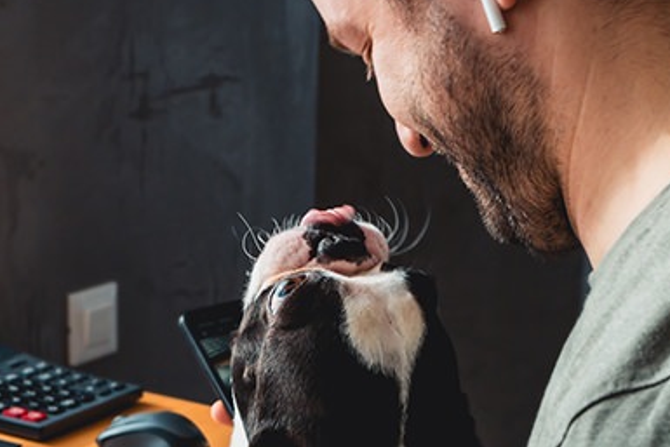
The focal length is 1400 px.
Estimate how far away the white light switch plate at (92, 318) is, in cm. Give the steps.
Endpoints: (93, 285), (92, 361)
Real size ≈ 11.2 cm
Apparent size = √((93 − 92)² + (361 − 285)²) = 76 px
Depth = focal length × real size ÷ apparent size = 1400 × 11.2 ÷ 76 = 206.3 cm
